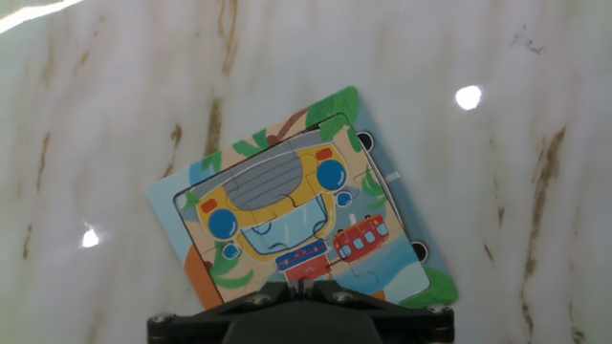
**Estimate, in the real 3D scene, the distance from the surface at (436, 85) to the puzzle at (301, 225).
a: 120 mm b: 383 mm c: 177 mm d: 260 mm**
a: 120 mm

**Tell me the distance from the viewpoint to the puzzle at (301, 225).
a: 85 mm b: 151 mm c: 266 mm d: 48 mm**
c: 266 mm

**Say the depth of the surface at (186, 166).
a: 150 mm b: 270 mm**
b: 270 mm

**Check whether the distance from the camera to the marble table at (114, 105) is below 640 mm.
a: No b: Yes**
b: Yes

